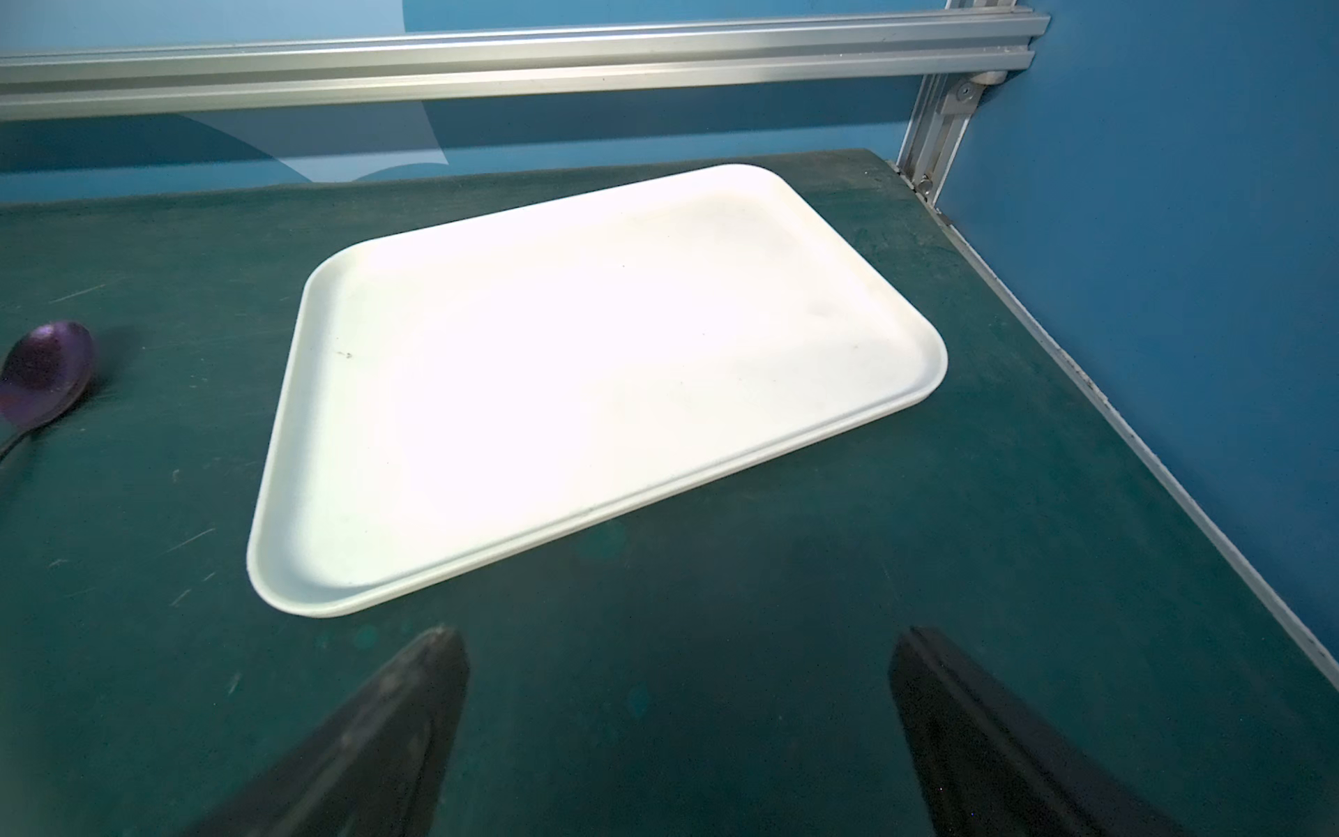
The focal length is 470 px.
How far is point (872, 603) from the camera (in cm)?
17.9
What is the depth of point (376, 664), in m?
0.165
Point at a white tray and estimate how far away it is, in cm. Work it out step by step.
Location: (555, 361)
Edge pixels: (266, 461), (849, 246)
Apparent size = √((849 − 266)² + (461 − 246)²) = 621 px
True size ≈ 33.0 cm
Depth = focal length × true size / apparent size = 470 × 33.0 / 621 = 25.0 cm
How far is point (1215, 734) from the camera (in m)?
0.153
